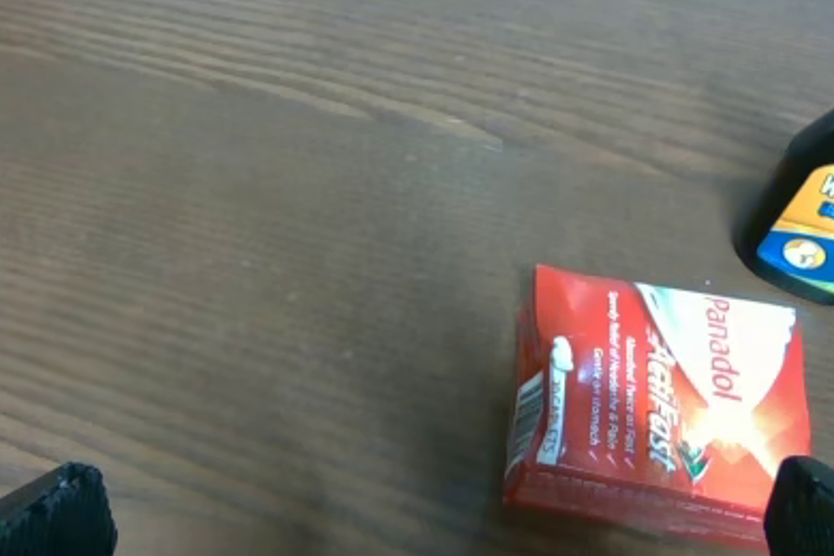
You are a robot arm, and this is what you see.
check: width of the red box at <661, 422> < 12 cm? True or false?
True
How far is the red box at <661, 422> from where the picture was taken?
19 cm
